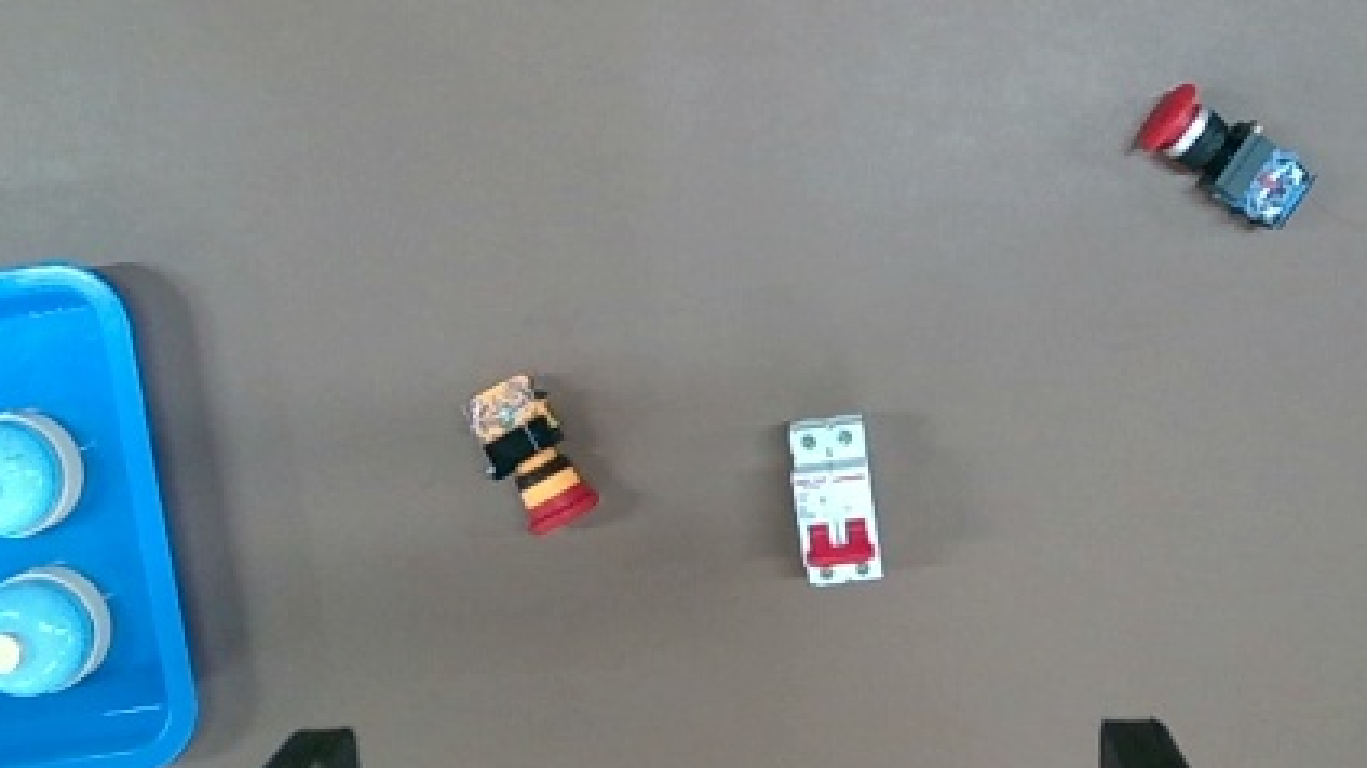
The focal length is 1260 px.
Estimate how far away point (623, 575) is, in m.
0.651
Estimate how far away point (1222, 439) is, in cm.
63.8
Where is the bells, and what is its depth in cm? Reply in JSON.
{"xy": [14, 477], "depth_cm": 61.3}
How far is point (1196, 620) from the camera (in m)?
0.645
